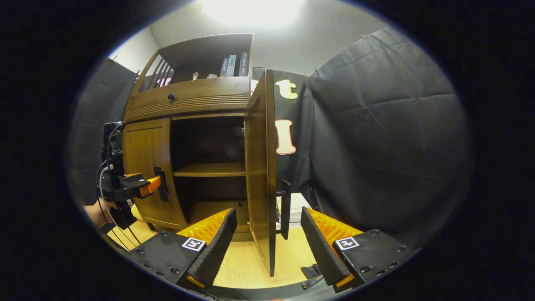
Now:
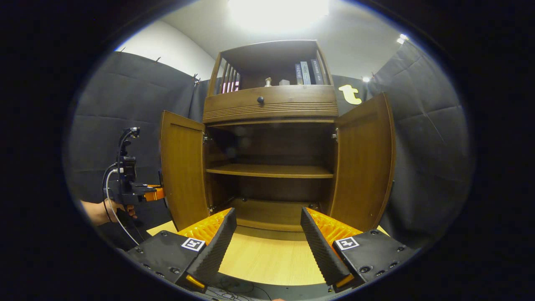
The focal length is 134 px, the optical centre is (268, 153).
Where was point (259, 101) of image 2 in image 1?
[170, 97]
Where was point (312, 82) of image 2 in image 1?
[235, 75]
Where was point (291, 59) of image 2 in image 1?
[223, 52]
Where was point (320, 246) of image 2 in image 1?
on the gripper
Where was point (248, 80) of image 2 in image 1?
[180, 76]
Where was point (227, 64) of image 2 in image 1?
[162, 60]
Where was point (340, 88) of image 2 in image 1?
[276, 83]
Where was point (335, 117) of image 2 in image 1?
[244, 109]
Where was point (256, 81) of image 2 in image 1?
[187, 77]
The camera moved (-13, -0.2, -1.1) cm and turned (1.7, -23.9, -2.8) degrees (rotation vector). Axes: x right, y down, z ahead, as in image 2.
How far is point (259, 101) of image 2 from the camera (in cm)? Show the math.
Same point in image 1: (170, 97)
Lens distortion: too large to triangulate
Estimated depth: about 45.9 cm
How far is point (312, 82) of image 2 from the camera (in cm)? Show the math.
Same point in image 1: (235, 75)
Lens distortion: too large to triangulate
Estimated depth: about 56.8 cm
